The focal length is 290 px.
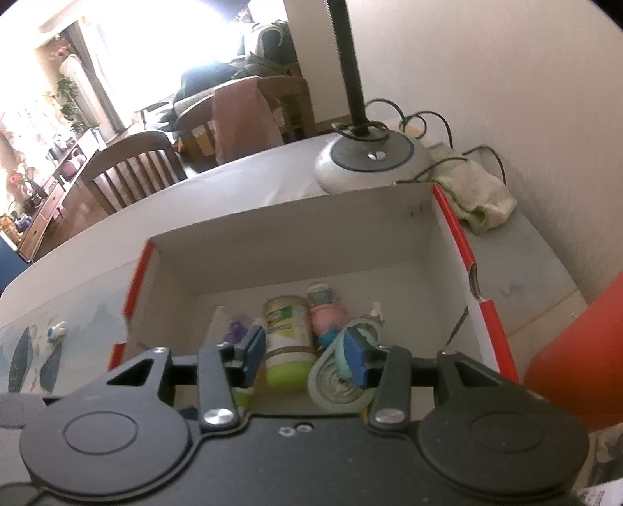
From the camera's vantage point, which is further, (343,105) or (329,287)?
(343,105)

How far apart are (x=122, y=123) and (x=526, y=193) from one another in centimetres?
482.0

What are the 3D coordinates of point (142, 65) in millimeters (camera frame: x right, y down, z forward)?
(-2351, -2909, 2957)

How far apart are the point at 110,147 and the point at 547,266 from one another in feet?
3.830

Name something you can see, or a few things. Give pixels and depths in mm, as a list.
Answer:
- folded cloth [475,194]: 319 mm

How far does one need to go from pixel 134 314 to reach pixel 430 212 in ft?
0.873

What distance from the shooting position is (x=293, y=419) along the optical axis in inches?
2.24

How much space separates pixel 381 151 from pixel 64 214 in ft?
11.236

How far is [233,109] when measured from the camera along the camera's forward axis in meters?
0.786

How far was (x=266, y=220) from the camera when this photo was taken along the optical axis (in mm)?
246

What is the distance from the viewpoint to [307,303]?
25.5cm

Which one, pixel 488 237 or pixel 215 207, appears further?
pixel 215 207

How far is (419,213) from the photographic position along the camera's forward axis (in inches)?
9.41

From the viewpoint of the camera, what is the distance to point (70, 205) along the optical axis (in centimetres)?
247.6

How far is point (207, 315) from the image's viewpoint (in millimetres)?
310

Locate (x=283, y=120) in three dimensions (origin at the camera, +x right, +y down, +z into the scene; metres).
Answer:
(-0.074, -0.483, 0.875)

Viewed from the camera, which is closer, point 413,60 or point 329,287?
point 329,287

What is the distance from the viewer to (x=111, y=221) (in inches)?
19.68
